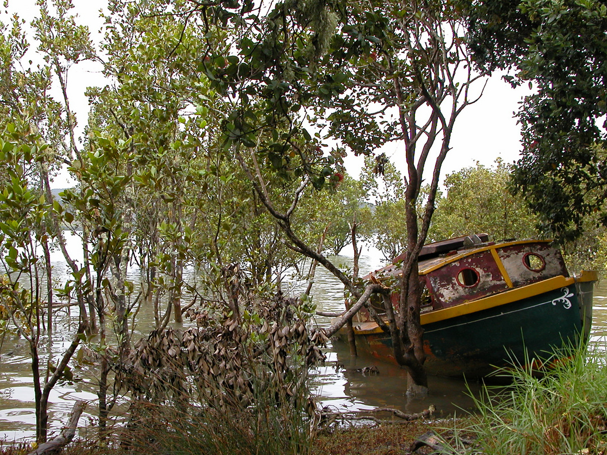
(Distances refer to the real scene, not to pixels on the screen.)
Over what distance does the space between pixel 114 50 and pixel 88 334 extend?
6.92 meters

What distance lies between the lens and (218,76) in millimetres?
3437

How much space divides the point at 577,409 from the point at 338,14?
3477mm

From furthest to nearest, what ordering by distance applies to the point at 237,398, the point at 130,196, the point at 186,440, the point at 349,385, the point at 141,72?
the point at 349,385 > the point at 130,196 > the point at 141,72 > the point at 237,398 > the point at 186,440

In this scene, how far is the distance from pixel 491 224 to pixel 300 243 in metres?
16.3

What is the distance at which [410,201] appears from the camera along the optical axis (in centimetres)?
881

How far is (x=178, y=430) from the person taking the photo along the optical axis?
3.49 m

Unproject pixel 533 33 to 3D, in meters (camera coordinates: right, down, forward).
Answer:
(2.73, -2.32, 6.86)

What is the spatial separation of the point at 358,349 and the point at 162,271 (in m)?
8.33

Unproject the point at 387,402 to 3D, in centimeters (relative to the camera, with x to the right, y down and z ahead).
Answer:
(143, 301, 959)

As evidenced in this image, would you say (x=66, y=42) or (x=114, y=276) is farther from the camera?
(x=66, y=42)

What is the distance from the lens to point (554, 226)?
8696 millimetres

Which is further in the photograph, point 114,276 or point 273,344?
point 114,276

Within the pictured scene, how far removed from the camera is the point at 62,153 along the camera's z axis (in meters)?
10.4

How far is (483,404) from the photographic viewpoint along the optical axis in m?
3.51

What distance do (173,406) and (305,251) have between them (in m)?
4.12

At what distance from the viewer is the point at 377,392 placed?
34.0ft

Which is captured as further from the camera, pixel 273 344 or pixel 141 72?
pixel 141 72

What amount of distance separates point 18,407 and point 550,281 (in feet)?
29.9

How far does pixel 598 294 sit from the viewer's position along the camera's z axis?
84.0 feet

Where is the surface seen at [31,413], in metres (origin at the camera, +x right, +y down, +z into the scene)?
(-4.40, 3.01, 8.65)

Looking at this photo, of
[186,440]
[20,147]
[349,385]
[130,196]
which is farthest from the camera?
[349,385]

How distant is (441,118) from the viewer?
27.2ft
